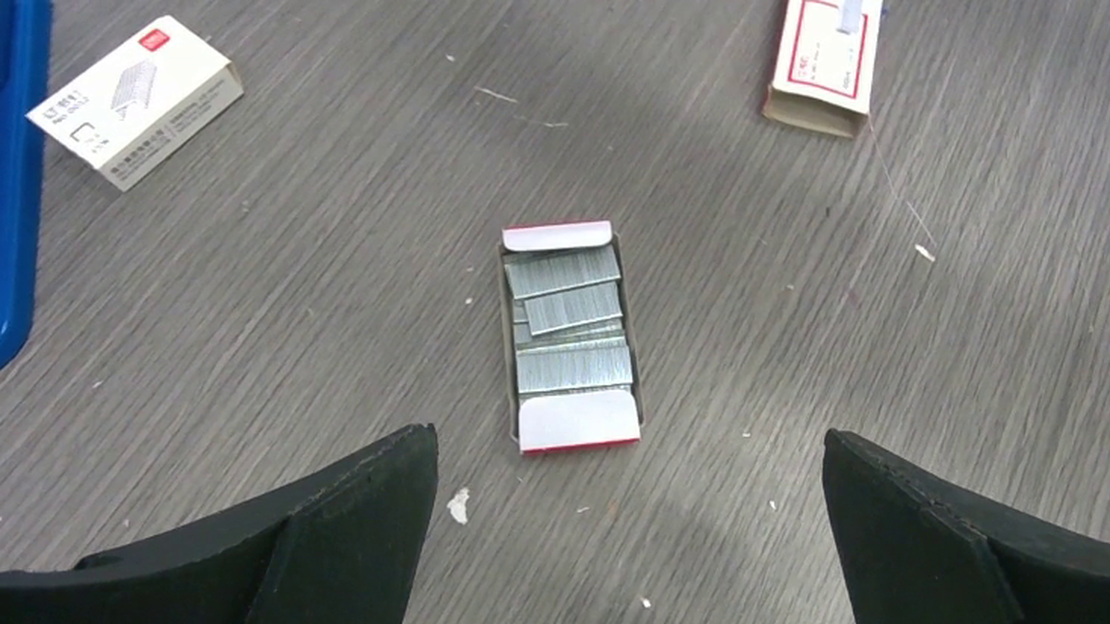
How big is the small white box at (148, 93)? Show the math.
Real span ≈ 5.6 cm
Edge pixels: (75, 153), (207, 45)
Span in pixels = √((207 − 75)² + (153 − 45)²) = 171 px
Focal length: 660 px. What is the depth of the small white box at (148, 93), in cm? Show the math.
Distance = focal length × real span ÷ span in pixels = 660 × 5.6 ÷ 171 = 21.6 cm
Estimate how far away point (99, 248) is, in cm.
21.4
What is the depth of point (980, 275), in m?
0.237
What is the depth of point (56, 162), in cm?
22.3
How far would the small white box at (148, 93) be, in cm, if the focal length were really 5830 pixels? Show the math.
Distance = focal length × real span ÷ span in pixels = 5830 × 5.6 ÷ 171 = 190.9 cm
